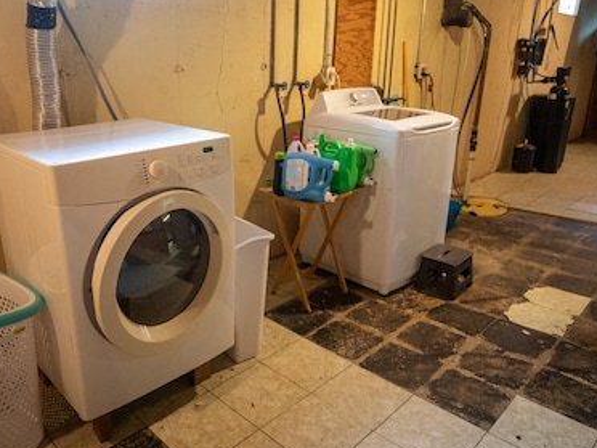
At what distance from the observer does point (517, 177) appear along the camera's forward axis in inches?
218

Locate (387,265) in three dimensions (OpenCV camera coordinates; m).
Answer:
(0.47, 0.23, 2.70)

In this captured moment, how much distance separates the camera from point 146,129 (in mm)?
1821

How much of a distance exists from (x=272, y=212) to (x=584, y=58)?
246 inches

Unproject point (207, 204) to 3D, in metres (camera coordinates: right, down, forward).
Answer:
(-0.32, -0.07, 1.64)

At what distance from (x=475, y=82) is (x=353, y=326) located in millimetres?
3321

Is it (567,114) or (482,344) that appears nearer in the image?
(482,344)

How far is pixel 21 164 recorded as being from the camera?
1376 millimetres

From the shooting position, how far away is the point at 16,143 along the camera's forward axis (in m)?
1.51

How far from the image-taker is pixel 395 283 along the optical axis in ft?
9.22

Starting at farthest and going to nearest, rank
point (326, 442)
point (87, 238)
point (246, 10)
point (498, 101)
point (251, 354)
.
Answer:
point (498, 101) > point (246, 10) > point (251, 354) > point (326, 442) > point (87, 238)

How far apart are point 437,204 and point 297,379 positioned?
1.37 m

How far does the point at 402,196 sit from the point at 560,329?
39.8 inches

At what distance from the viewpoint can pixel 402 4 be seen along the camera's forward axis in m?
3.65

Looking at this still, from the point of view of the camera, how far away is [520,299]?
285cm

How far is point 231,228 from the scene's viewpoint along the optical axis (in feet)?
5.87

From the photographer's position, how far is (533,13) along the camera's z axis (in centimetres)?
540

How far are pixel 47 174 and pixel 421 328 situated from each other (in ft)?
6.30

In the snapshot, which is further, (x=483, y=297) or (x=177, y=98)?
(x=483, y=297)

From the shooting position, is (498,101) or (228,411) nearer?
(228,411)

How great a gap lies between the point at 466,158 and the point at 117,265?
14.2ft

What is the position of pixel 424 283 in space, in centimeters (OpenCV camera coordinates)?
(71, 34, 287)

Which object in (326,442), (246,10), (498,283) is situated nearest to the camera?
(326,442)
